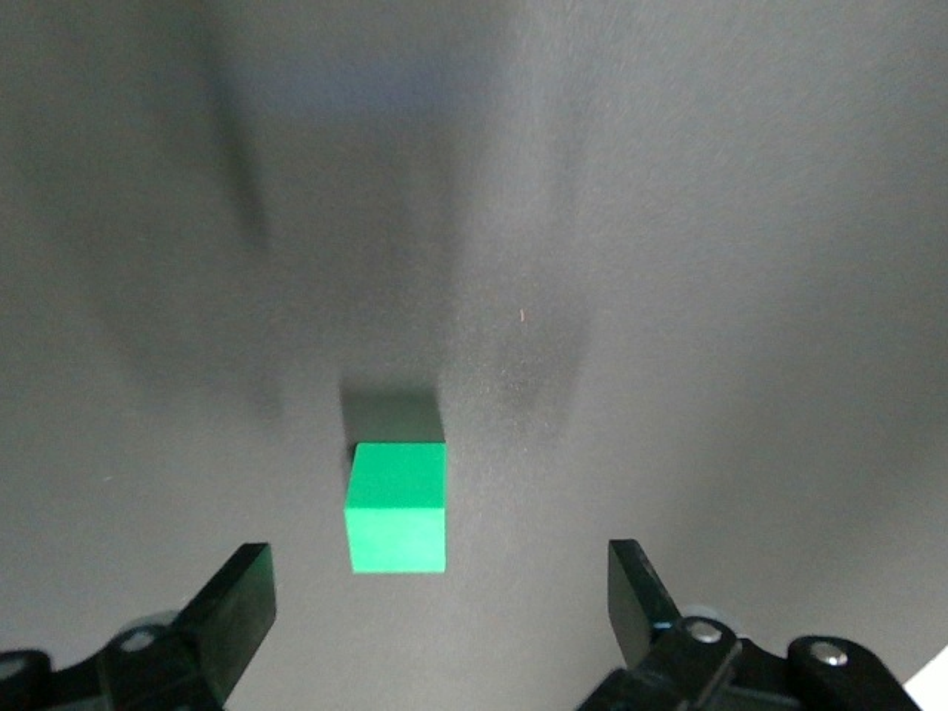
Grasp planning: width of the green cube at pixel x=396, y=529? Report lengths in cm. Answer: 3.3 centimeters.
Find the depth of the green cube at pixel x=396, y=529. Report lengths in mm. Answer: 198 millimeters.
